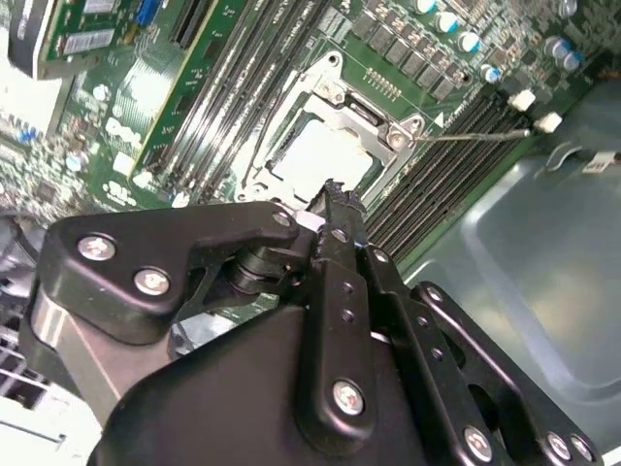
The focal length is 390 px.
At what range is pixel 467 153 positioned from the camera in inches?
8.53

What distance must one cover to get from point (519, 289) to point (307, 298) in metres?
0.132

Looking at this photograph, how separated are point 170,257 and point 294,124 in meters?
0.146

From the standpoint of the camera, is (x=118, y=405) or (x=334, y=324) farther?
(x=334, y=324)

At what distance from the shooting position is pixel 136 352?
0.217ft

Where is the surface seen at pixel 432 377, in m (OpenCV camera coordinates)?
(0.024, 0.029, 0.075)

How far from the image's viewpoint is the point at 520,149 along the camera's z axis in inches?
8.49

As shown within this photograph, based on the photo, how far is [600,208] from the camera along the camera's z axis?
6.52 inches

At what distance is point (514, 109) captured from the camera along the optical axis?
0.198 metres

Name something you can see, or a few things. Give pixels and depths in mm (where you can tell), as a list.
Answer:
- cpu cover [374, 118]: 205 mm
- thin wire locking lever [475, 136]

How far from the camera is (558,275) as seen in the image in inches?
6.54

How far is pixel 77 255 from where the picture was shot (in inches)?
2.54

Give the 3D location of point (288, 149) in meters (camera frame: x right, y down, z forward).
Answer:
(-0.011, -0.045, 0.212)

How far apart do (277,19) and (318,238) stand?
0.120 m

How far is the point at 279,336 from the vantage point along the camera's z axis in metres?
0.077

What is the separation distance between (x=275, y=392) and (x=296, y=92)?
168 mm

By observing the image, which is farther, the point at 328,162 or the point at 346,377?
the point at 328,162
